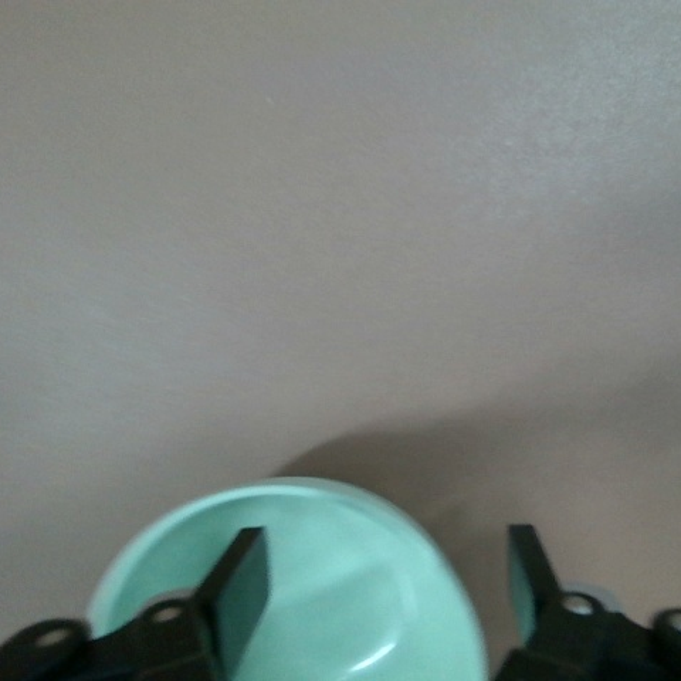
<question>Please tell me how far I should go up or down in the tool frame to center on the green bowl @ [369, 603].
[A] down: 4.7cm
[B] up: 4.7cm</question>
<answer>[A]</answer>
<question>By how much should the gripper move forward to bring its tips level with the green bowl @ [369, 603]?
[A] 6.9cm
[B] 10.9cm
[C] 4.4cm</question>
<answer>[C]</answer>
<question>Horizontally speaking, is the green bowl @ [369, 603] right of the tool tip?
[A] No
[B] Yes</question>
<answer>[A]</answer>
